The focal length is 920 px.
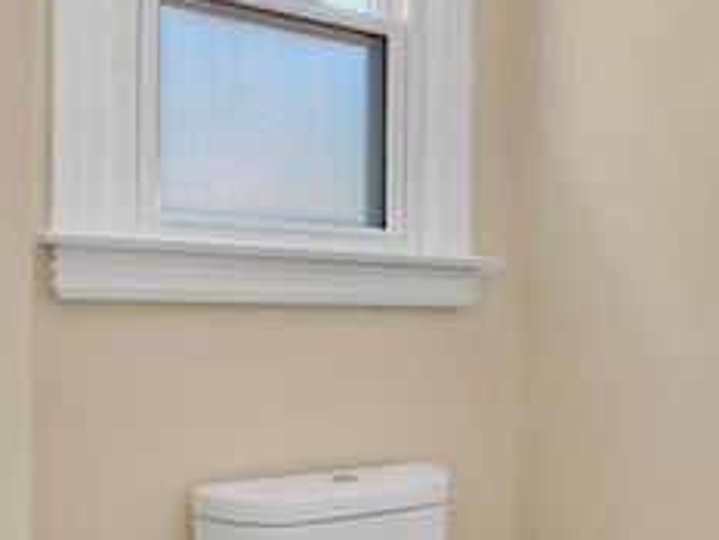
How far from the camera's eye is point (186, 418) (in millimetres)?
1638

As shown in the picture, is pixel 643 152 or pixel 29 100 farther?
pixel 643 152

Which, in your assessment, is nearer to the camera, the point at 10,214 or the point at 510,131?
the point at 10,214

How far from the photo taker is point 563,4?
6.02 ft

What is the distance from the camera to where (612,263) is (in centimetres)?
168

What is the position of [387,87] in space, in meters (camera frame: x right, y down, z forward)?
(0.07, -0.37, 1.91)

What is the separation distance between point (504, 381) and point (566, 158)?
48cm

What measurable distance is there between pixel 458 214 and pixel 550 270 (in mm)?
220

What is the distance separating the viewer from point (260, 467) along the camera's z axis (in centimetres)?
168

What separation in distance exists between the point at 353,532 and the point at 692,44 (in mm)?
1011

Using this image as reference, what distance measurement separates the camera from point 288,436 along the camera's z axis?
5.60 feet

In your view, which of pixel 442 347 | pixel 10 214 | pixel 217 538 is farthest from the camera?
pixel 442 347

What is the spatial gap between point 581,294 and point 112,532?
36.3 inches

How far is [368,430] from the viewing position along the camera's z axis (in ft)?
5.82

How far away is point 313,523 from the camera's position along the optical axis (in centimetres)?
151

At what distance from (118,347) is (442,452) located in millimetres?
646

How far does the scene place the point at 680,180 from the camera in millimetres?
1528

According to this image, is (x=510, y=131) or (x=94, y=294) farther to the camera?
(x=510, y=131)

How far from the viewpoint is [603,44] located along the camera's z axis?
1724mm

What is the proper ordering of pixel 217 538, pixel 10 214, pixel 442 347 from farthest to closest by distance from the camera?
pixel 442 347, pixel 217 538, pixel 10 214

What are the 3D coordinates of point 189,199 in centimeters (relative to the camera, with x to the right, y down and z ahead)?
(-28, -12, 174)

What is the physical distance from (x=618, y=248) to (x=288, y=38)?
2.44ft

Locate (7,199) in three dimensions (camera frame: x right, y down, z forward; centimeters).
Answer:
(-25, -5, 74)
